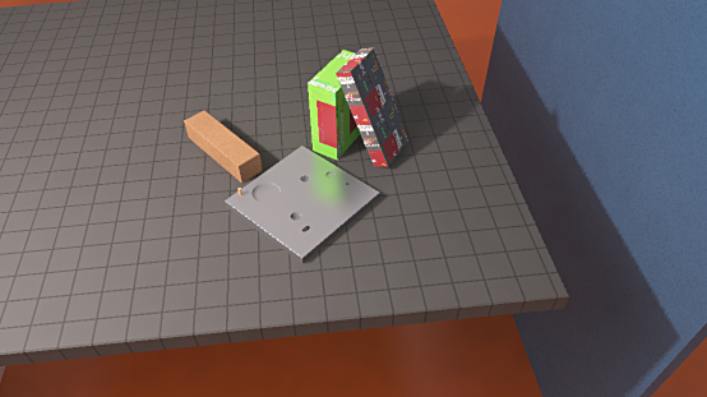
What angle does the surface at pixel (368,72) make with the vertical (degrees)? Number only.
24
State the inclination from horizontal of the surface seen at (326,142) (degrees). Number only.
90
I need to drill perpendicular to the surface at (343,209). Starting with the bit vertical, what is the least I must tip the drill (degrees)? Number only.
0
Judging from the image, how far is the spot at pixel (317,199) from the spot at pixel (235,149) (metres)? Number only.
0.15
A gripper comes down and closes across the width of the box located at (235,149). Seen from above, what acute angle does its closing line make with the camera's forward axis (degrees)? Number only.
46
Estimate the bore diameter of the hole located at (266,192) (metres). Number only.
0.04
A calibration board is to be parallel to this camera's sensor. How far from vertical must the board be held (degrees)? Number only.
46
